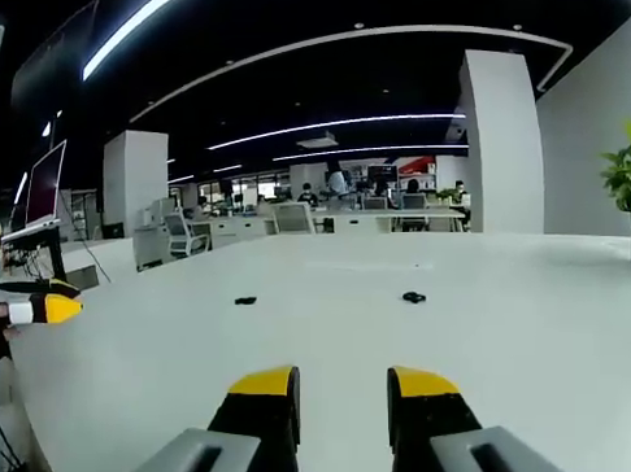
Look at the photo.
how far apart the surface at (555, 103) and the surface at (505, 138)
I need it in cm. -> approx. 176.2 cm
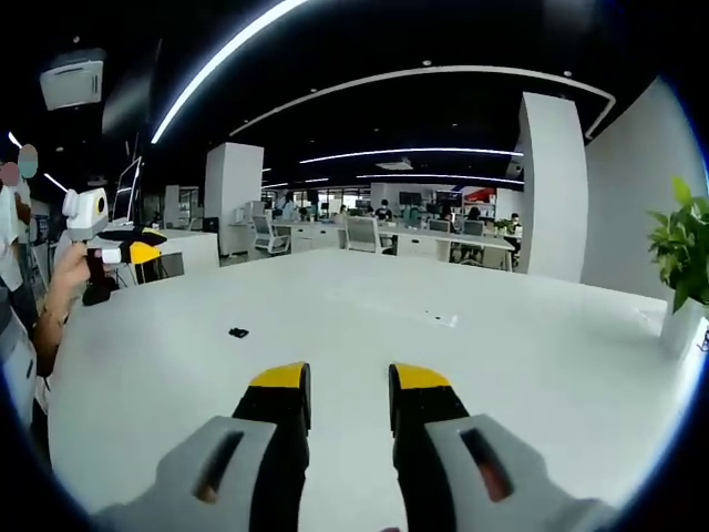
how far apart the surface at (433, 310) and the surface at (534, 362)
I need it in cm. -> approx. 22.5 cm
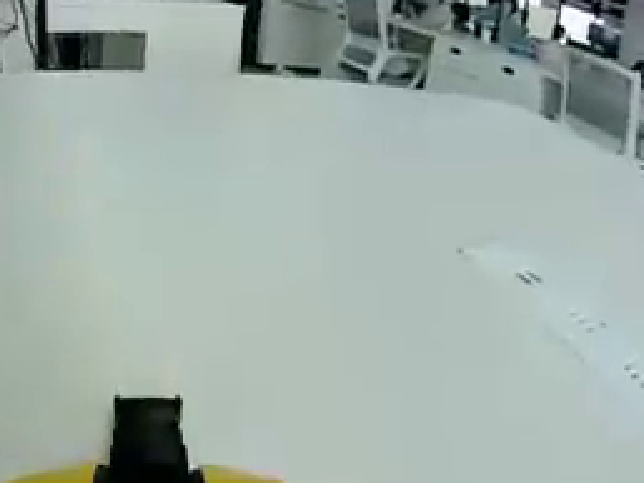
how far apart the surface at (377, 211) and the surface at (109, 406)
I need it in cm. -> approx. 22.0 cm
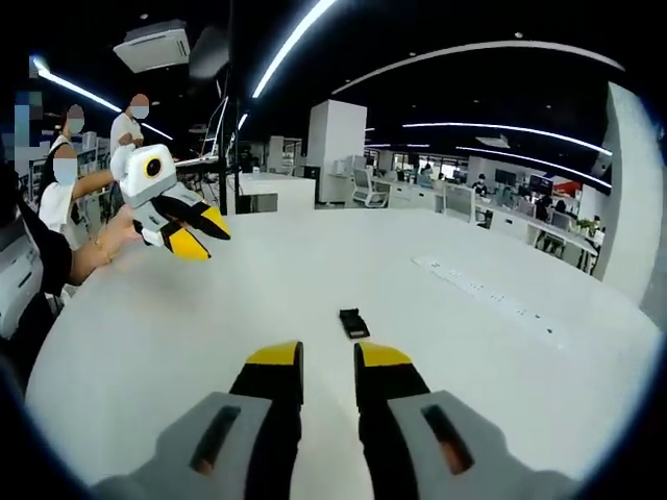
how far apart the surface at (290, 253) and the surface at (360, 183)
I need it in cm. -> approx. 331.4 cm
